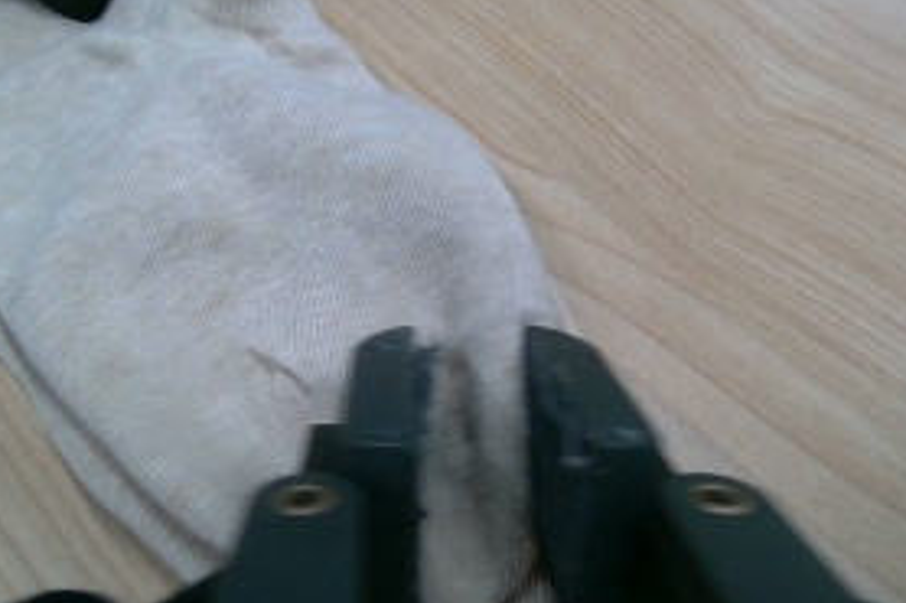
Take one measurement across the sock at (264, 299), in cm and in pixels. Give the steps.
Physical size ≈ 8.2 cm
Edges: (64, 455), (468, 141)
Apparent size = sqrt((468 - 64)^2 + (455 - 141)^2) = 512 px
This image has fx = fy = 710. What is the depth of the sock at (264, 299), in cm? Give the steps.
Distance from the camera = focal length * physical size / apparent size = 710 * 8.2 / 512 = 11.4 cm
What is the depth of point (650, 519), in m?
0.072
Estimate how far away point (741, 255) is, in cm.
13.1
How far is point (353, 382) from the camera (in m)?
0.084
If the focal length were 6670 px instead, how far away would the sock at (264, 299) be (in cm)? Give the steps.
Distance from the camera = focal length * physical size / apparent size = 6670 * 8.2 / 512 = 106.8 cm
